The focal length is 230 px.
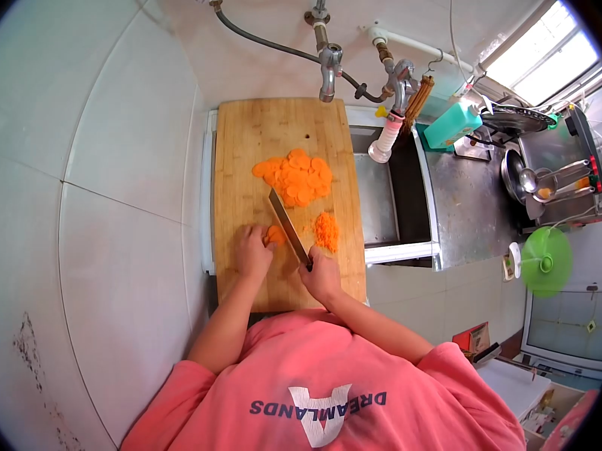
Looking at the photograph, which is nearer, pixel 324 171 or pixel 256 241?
pixel 256 241

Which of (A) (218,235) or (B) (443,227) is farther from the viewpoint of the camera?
(B) (443,227)

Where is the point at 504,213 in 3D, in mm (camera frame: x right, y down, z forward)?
(860, -51, 690)

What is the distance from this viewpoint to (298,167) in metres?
0.534

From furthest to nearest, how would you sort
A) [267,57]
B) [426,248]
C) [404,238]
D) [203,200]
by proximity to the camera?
[404,238] > [426,248] > [203,200] > [267,57]

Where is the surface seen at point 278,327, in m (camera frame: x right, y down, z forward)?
(-0.041, 0.194, 0.408)

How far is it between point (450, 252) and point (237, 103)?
2.552 ft

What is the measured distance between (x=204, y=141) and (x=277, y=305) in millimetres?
466

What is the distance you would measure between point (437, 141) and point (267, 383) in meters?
0.753

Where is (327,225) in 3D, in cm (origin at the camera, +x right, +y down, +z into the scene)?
(6.1, 0.0, 53.8)

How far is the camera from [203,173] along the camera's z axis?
1.803ft

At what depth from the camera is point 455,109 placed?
482 millimetres

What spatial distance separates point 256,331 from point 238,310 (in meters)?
0.081

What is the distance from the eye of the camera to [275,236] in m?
0.529

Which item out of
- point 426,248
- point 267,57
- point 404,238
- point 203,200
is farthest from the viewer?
point 404,238

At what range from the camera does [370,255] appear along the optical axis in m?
0.579

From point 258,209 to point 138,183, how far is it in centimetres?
28.4

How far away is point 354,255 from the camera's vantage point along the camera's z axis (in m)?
0.553

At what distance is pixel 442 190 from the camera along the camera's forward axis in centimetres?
64.3

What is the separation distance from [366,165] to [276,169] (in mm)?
466

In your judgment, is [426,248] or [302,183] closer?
[302,183]

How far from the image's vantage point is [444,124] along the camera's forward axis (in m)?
0.547

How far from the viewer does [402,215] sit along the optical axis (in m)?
0.786
